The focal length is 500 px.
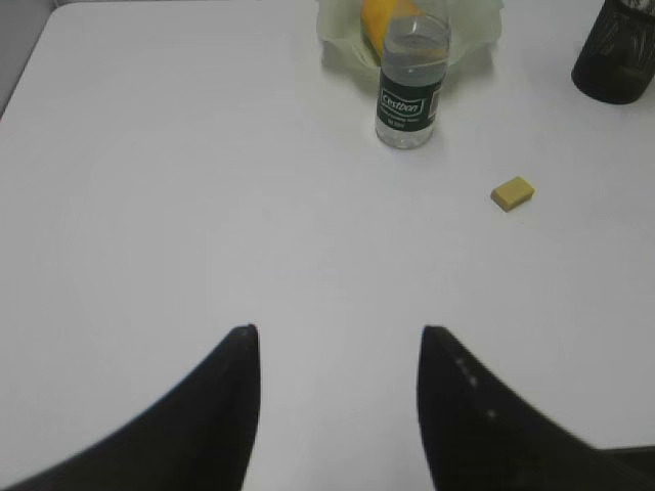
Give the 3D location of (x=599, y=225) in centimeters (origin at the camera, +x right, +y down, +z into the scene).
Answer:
(23.8, -0.1, 44.5)

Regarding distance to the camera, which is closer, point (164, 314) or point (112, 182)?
point (164, 314)

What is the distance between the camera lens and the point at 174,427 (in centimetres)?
7.6

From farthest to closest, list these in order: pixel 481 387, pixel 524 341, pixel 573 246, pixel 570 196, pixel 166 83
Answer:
pixel 166 83 > pixel 570 196 > pixel 573 246 > pixel 524 341 > pixel 481 387

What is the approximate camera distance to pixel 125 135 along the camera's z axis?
509 mm

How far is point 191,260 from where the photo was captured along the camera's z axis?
421mm

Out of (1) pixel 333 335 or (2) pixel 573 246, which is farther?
(2) pixel 573 246

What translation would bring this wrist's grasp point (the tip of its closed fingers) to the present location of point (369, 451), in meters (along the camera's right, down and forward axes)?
(0.026, 0.115, 0.211)

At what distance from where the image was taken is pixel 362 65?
1.778 ft

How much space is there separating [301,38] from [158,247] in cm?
32.6

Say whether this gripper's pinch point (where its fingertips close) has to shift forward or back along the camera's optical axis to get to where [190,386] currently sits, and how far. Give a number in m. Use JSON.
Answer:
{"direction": "back", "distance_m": 0.032}

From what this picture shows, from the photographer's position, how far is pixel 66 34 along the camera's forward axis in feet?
2.009

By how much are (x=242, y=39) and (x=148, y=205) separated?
0.264 meters

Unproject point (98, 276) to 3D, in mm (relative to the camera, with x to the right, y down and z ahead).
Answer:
(-185, 40, 410)

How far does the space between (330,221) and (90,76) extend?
334 millimetres

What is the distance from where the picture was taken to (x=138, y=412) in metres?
0.346

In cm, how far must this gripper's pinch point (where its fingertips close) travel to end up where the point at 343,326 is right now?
26.8

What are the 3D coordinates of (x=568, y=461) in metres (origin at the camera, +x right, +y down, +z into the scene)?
(0.032, 0.031, 0.067)

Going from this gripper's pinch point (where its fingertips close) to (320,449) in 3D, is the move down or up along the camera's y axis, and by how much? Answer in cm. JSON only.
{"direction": "down", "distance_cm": 11.4}

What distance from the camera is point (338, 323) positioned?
0.386 m

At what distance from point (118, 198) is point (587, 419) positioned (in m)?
0.414

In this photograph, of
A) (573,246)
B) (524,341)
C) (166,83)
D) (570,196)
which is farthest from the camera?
(166,83)

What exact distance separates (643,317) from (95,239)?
1.465 ft

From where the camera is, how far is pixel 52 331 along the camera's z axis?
38.1 cm

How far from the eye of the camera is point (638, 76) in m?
0.520

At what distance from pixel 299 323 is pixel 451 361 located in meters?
0.296

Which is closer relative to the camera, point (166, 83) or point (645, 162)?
point (645, 162)
